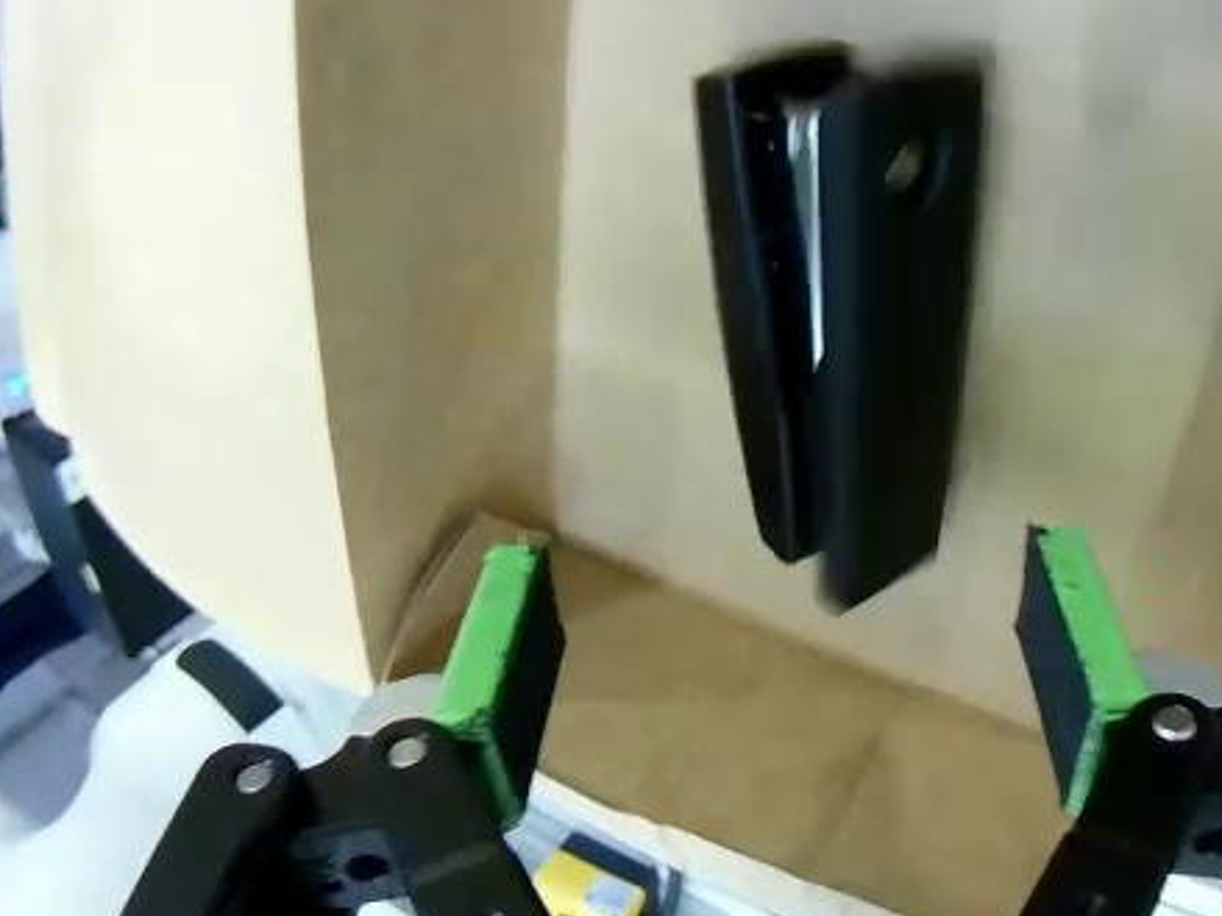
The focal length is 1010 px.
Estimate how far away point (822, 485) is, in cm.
21.9
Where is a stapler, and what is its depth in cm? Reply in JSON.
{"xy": [842, 335], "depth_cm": 19.8}
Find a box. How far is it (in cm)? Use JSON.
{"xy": [441, 137], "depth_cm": 21.2}
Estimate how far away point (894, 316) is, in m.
0.20
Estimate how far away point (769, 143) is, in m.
0.19
